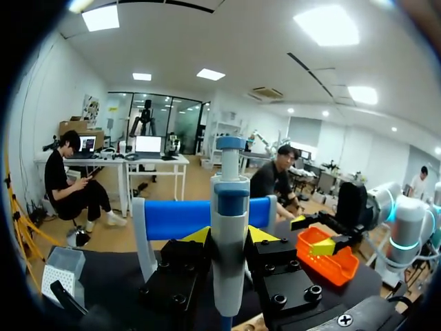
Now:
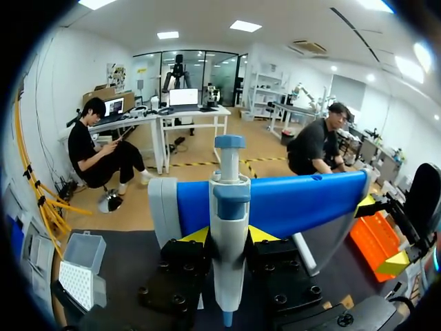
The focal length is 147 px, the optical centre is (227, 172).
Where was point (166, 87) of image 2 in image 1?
[133, 132]
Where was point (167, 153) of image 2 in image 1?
[131, 197]
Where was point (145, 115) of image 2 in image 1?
[113, 158]
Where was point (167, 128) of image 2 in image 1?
[132, 173]
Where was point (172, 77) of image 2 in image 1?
[140, 122]
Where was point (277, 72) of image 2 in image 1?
[236, 120]
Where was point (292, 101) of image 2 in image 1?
[250, 147]
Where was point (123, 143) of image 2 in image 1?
[93, 182]
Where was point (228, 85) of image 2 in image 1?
[190, 132]
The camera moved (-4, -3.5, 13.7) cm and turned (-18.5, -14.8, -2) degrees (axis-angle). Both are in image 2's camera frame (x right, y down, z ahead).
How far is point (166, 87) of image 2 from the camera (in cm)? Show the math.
Match in image 1: (133, 132)
Lens distortion: too large to triangulate
Estimated depth ≈ 230.4 cm
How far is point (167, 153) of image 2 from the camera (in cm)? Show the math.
Match in image 1: (131, 197)
Lens distortion: too large to triangulate
Estimated depth ≈ 205.2 cm
